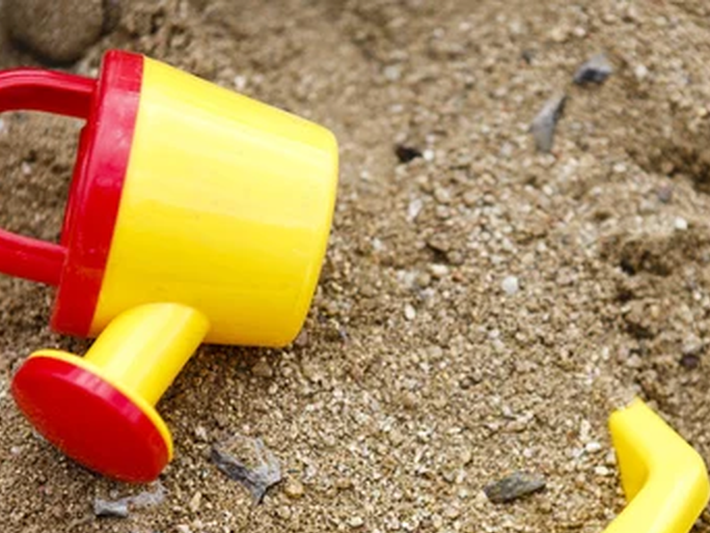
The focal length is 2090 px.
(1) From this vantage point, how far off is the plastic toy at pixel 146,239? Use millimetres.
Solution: 732 mm.
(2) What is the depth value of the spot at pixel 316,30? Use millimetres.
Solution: 887 mm.
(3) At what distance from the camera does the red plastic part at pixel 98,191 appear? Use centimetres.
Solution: 72.3 cm.
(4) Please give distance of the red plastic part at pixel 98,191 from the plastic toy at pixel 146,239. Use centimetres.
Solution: 2.4 cm.
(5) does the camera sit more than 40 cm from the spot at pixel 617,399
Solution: Yep.
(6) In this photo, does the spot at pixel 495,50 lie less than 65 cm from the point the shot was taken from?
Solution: Nope.
